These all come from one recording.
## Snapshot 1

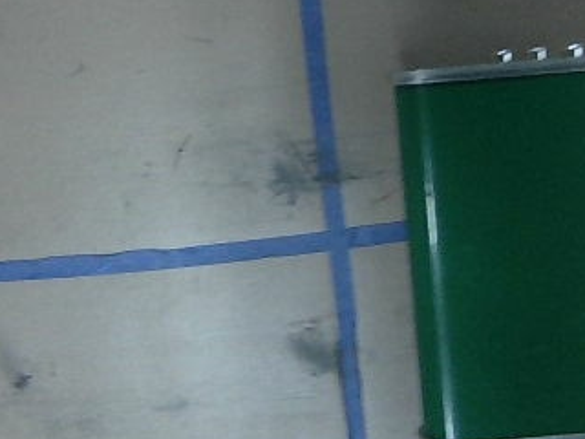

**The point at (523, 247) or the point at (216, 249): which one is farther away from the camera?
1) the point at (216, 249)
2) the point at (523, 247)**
1

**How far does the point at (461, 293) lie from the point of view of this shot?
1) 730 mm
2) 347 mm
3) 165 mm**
2

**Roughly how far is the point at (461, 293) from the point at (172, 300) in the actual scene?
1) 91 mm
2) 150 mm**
2

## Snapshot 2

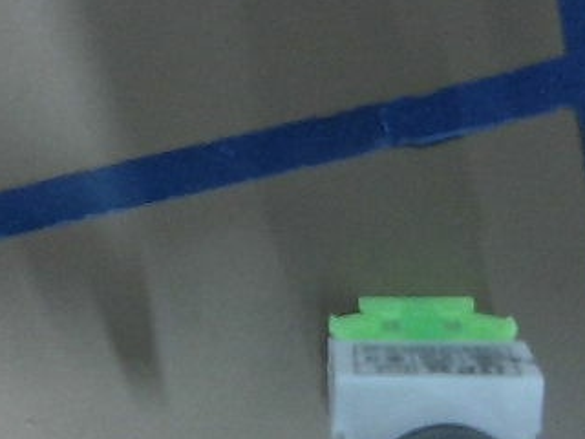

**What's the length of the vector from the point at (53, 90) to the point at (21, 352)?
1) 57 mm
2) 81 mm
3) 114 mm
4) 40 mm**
1

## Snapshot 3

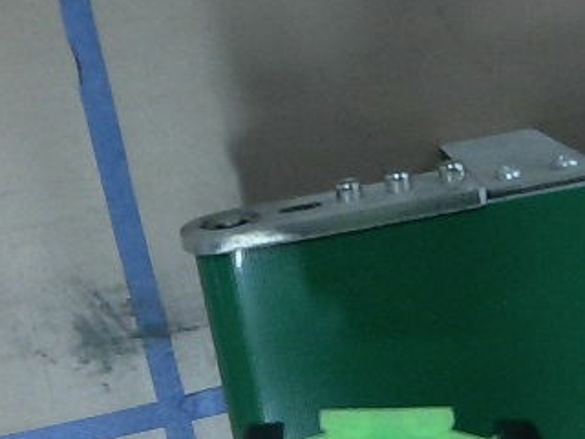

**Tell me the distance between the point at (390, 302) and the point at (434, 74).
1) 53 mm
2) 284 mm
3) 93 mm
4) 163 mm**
3

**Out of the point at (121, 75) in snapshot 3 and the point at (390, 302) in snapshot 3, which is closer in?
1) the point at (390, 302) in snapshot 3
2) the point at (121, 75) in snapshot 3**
1

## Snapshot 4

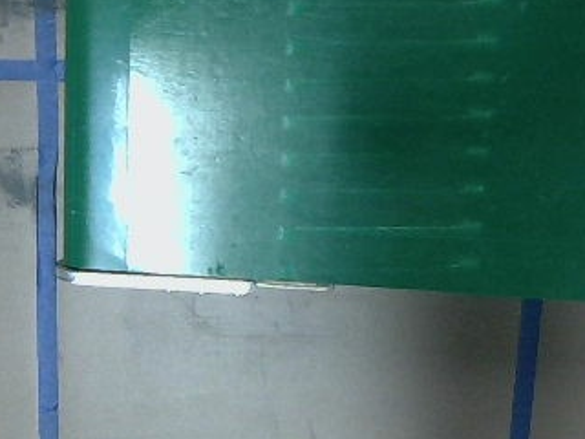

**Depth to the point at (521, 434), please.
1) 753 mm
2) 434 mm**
2

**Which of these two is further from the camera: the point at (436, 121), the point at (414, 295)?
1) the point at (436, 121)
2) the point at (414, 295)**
2

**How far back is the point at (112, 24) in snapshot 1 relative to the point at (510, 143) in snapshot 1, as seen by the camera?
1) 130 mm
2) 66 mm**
2

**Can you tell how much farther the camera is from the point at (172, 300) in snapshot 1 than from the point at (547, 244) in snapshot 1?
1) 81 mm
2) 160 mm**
1

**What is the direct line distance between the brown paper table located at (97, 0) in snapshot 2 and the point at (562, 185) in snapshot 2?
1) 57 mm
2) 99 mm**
2

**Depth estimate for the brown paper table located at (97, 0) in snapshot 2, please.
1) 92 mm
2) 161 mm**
2

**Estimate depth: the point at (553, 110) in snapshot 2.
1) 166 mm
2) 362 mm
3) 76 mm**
1

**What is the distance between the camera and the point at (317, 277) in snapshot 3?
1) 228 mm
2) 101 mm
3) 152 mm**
1

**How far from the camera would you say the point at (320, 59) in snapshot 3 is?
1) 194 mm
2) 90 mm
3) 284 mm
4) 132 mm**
3

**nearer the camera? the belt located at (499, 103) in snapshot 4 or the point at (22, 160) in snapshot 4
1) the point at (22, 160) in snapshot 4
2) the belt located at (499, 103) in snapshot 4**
2

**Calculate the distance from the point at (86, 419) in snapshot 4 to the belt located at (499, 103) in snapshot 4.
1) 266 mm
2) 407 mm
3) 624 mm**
1

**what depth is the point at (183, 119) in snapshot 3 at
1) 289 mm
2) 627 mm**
1

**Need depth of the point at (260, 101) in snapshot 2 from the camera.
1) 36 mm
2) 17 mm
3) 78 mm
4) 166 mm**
4

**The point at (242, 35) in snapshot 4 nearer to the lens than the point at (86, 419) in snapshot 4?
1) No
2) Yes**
2

